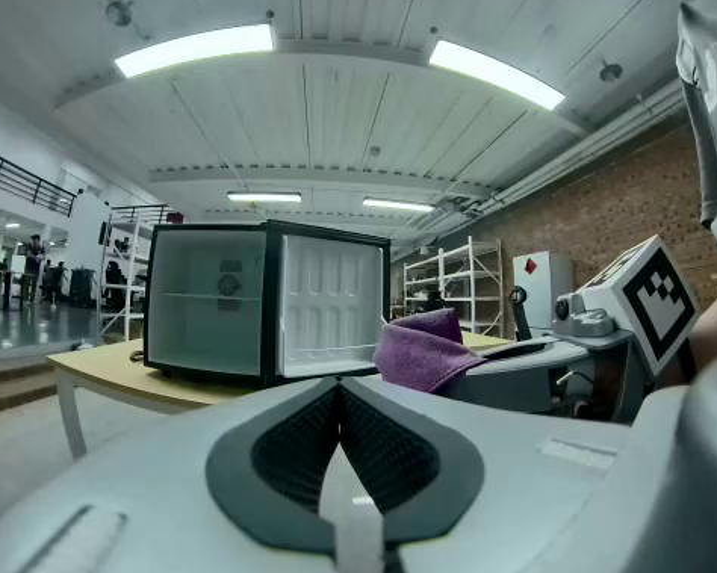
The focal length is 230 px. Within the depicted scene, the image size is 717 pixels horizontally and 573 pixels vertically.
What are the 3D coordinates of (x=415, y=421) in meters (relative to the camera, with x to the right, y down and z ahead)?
(0.019, 0.044, 0.069)

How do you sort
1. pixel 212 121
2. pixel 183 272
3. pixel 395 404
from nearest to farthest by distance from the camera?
1. pixel 395 404
2. pixel 183 272
3. pixel 212 121

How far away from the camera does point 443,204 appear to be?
3.734 metres

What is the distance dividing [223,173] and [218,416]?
367.7 cm

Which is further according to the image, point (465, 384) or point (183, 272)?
point (183, 272)

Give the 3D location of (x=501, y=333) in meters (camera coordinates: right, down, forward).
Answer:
(2.289, 0.769, 3.377)

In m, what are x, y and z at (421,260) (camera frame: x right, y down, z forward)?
(1.244, -0.500, 4.441)

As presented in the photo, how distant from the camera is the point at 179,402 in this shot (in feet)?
1.435

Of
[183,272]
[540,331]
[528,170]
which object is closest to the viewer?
[183,272]

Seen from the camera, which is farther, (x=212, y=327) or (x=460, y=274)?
(x=460, y=274)

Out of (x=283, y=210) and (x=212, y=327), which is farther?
(x=283, y=210)

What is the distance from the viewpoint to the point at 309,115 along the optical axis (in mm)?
1923

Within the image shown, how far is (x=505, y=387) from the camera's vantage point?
4.95 inches

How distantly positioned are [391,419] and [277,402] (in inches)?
1.70

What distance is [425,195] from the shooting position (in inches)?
141.28

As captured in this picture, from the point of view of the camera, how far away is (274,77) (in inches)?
55.09

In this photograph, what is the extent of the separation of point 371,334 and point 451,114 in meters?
2.377

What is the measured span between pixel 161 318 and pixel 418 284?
4325mm

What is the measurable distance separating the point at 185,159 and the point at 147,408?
3.414m

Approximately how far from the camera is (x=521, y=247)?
306.7cm

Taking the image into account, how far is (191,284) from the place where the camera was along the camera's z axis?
2.422 ft

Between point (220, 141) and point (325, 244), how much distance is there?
2.696 m

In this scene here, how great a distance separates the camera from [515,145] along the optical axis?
223.1 centimetres
